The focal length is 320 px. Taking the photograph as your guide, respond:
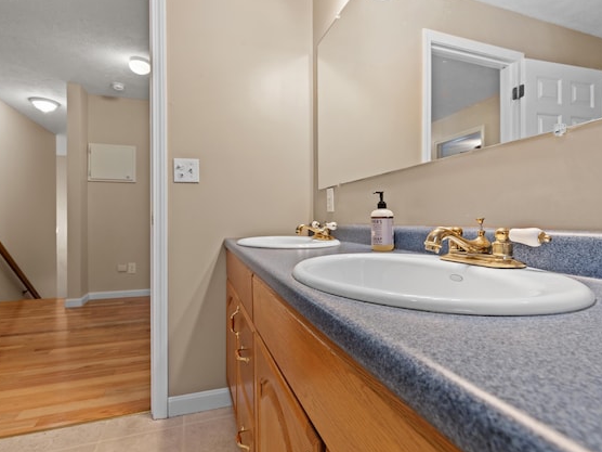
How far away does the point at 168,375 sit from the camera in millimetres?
1452

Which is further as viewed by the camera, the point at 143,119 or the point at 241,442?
the point at 143,119

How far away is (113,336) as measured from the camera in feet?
8.13

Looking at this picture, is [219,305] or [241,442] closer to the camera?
[241,442]

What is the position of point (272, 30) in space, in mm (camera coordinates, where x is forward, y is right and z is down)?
(1641, -149, -1002)

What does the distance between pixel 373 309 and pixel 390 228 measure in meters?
0.66

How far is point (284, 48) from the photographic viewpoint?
1670mm

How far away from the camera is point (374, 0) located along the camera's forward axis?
4.14 ft

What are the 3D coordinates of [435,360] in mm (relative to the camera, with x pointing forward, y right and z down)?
(233, 97, 97)

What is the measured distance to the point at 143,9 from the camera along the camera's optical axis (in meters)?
2.21

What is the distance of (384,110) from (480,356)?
113cm

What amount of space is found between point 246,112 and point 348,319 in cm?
146

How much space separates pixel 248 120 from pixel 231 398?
132 cm

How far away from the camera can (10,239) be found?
3.92 metres

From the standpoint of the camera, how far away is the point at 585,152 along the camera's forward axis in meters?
0.61

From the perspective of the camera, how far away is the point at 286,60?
168 centimetres

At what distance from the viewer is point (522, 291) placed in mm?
500

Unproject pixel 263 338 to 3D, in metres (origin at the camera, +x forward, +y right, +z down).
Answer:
(0.73, -0.09, 0.26)

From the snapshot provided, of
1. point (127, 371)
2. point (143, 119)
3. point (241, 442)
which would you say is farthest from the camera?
point (143, 119)

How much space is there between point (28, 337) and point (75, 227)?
1.21 metres

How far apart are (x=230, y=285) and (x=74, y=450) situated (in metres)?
0.87

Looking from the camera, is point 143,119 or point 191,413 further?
point 143,119

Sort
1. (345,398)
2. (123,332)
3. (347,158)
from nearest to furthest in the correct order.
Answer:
(345,398) < (347,158) < (123,332)
